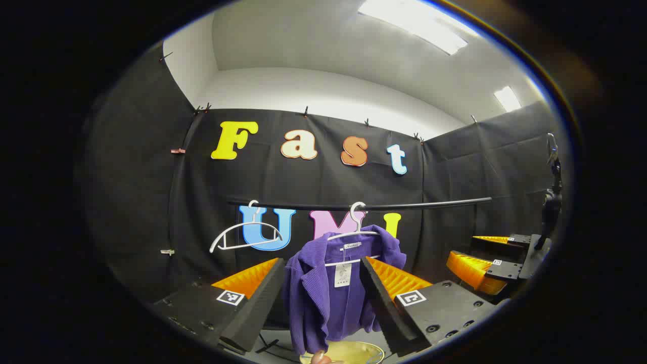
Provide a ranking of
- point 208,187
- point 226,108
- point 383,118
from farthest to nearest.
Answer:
point 383,118
point 226,108
point 208,187

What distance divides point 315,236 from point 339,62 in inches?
93.40

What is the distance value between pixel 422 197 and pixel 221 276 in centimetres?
156.1

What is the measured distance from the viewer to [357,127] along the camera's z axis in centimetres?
116.9

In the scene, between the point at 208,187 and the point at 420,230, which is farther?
the point at 420,230

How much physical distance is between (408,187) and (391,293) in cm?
117.6

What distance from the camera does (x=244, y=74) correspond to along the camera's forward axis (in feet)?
4.898

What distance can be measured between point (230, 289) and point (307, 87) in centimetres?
211.1

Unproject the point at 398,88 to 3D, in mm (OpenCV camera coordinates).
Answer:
(1133, -1643, 1862)

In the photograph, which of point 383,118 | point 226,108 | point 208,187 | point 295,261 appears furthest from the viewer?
point 383,118

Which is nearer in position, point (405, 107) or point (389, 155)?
point (389, 155)

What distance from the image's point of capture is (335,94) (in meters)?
1.678

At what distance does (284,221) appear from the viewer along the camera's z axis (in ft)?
2.779

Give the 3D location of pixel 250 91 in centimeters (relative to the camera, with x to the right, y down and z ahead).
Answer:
(-82.8, -119.6, 142.9)

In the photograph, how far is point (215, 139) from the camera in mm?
875

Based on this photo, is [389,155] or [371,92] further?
[371,92]

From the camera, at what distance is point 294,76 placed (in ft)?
5.451

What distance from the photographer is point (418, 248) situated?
41.35 inches

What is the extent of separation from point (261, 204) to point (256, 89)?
1.698 m

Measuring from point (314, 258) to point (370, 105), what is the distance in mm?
1975

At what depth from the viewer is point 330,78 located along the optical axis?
1778mm

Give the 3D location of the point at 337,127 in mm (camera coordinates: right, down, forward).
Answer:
(107, -478, 1126)

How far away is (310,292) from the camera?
0.889 feet
